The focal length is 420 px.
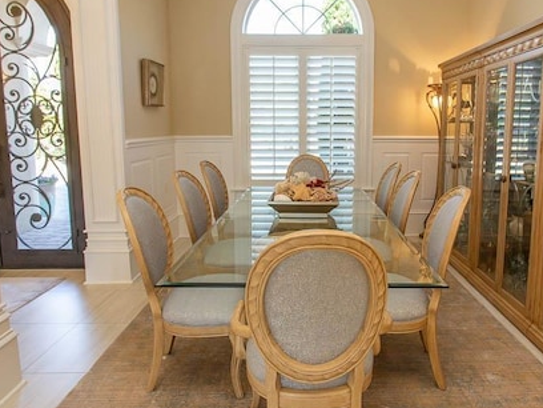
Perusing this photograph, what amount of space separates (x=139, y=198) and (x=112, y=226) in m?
1.64

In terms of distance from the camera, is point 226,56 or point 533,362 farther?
point 226,56

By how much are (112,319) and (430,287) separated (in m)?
2.24

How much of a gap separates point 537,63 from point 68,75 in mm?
3568

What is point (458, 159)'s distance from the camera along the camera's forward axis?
369 cm

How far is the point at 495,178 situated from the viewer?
294cm

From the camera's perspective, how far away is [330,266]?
1290 mm

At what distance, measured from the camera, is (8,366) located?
7.23 feet

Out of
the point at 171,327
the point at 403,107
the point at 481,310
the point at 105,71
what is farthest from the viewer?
the point at 403,107

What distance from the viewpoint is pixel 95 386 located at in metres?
2.27

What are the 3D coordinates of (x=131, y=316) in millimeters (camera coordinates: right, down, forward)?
(-952, 768, 3041)

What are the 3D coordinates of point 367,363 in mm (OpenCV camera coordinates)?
(362, 586, 1551)

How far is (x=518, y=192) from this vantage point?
265cm

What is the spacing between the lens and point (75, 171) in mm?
3812

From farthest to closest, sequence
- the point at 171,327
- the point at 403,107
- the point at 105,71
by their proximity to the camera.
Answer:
the point at 403,107, the point at 105,71, the point at 171,327

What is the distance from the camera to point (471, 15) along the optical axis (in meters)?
4.25

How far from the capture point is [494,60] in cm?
286

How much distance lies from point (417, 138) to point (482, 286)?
81.1 inches

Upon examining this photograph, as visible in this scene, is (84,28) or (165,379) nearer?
(165,379)

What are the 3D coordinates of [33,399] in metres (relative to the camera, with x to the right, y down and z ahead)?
(-1.13, 0.93, 2.20)

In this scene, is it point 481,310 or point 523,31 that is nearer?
point 523,31

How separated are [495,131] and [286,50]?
8.33 ft

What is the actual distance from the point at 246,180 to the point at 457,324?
2868 mm
